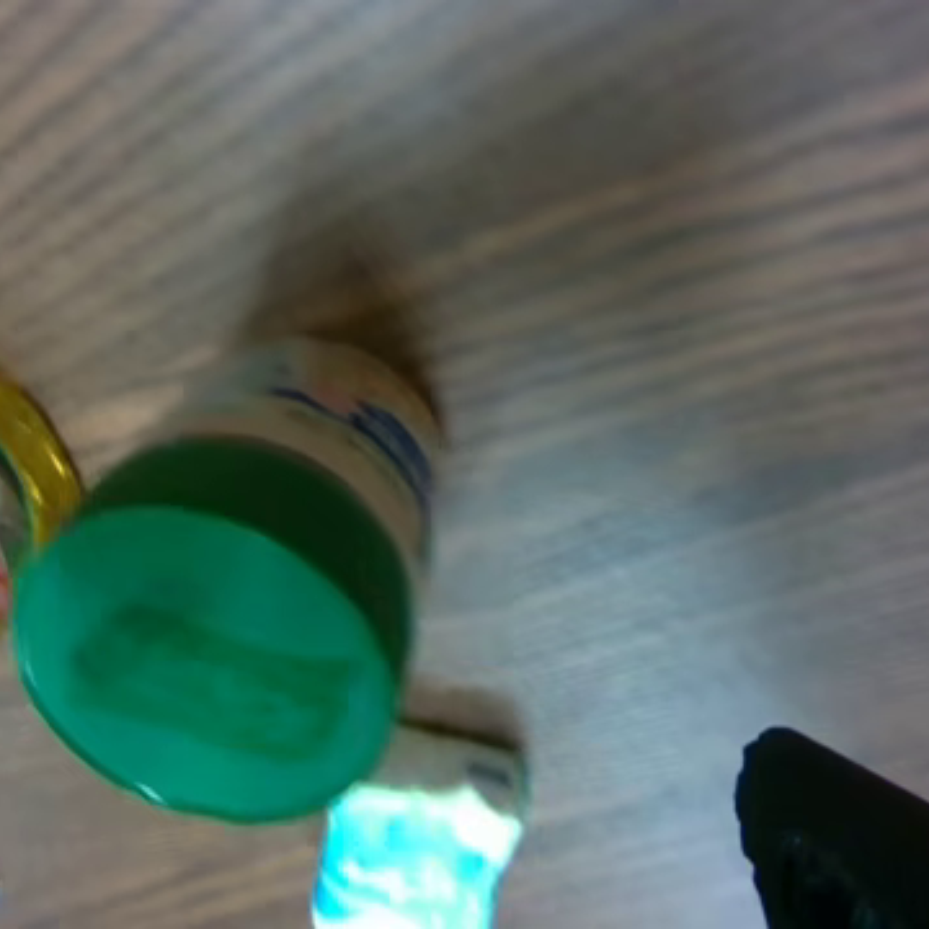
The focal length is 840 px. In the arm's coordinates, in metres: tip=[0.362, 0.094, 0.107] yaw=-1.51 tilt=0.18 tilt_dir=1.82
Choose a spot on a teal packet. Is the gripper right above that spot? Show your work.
Teal packet: pixel (427, 824)
Going straight down, the gripper lands at: (389, 561)
Gap right in the picture: about 0.007 m
Gap up in the picture: about -0.111 m
Picture right, in the arm's axes = (cos(yaw), sin(yaw)) = (cos(-1.51), sin(-1.51)) = (0.061, -0.998)
Picture up, in the arm's axes = (-sin(yaw), cos(yaw)) = (0.998, 0.061)
Move = gap right * picture right + gap up * picture up = 0.007 * (0.061, -0.998) + (-0.111) * (0.998, 0.061) = (-0.110, -0.014) m
Goal = tip + move = (0.362, 0.094) + (-0.110, -0.014) = (0.252, 0.080) m
Length of the move = sqrt((-0.110)^2 + (-0.014)^2) = 0.111 m
Lined up (within 0.02 m)? 0.111 >= 0.02, so no
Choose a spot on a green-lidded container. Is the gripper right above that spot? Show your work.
Green-lidded container: pixel (220, 594)
Going straight down, the gripper lands at: (389, 561)
Gap right in the picture: about -0.024 m
Gap up in the picture: about -0.002 m
Picture right, in the arm's axes = (cos(yaw), sin(yaw)) = (cos(-1.51), sin(-1.51)) = (0.061, -0.998)
Picture up, in the arm's axes = (-sin(yaw), cos(yaw)) = (0.998, 0.061)
Move = gap right * picture right + gap up * picture up = -0.024 * (0.061, -0.998) + (-0.002) * (0.998, 0.061) = (-0.003, 0.024) m
Goal = tip + move = (0.362, 0.094) + (-0.003, 0.024) = (0.359, 0.118) m
Length of the move = sqrt((-0.003)^2 + 0.024^2) = 0.024 m
Lined up (within 0.02 m)? 0.024 >= 0.02, so no
